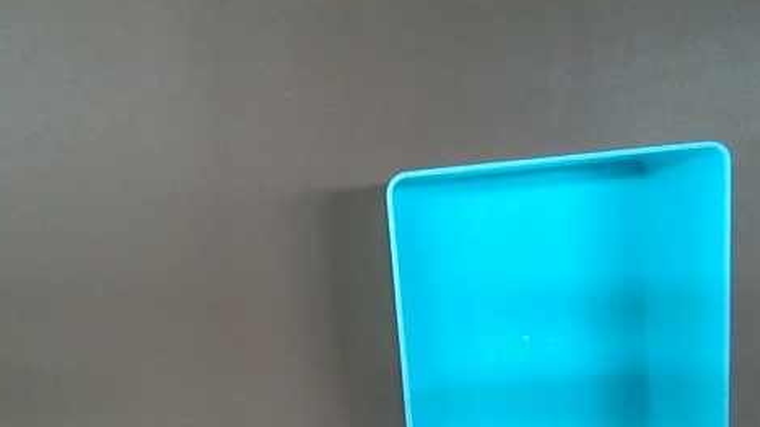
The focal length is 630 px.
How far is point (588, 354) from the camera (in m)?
0.548
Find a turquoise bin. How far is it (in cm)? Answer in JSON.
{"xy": [563, 279], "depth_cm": 53.8}
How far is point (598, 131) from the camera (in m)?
0.520
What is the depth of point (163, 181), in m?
0.526
